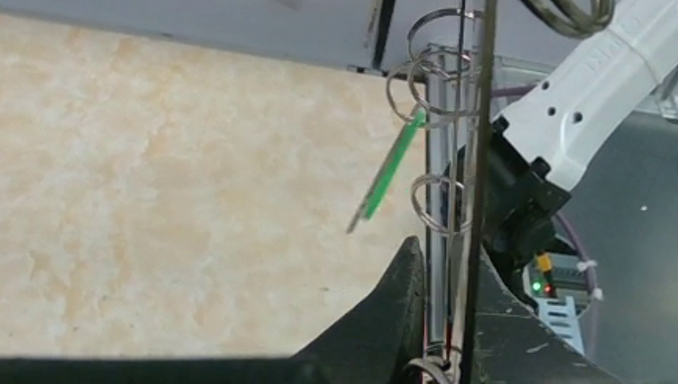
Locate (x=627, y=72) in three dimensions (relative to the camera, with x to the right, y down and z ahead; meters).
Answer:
(0.193, -0.080, 0.428)

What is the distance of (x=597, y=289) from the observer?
585 millimetres

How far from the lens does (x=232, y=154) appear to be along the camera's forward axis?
0.650 m

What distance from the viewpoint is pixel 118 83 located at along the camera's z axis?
27.27 inches

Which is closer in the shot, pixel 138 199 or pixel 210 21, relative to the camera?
pixel 138 199

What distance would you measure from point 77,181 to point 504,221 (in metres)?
0.364

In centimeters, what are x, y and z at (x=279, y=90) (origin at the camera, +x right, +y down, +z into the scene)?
(-5.9, -10.6, 71.8)

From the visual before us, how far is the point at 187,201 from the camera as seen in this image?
23.96 inches

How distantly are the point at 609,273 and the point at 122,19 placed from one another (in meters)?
0.597

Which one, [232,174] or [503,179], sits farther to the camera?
[232,174]

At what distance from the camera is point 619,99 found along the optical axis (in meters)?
0.438

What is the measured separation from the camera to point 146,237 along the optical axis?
1.902 feet

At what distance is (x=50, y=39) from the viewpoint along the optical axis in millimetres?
725

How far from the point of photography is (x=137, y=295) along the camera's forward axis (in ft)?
1.786

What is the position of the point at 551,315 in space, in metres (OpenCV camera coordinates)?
(0.183, 0.107, 0.567)

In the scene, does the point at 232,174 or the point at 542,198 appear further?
the point at 232,174

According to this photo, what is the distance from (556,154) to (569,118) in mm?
27

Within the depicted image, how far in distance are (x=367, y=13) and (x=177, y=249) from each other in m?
0.353

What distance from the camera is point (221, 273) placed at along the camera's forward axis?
0.564m

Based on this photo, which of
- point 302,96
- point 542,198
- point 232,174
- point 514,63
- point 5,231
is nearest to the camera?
point 542,198

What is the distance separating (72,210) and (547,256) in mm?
409

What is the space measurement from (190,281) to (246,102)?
21.3 centimetres

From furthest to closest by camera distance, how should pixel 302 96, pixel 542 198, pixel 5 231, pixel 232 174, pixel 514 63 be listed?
pixel 514 63 → pixel 302 96 → pixel 232 174 → pixel 5 231 → pixel 542 198
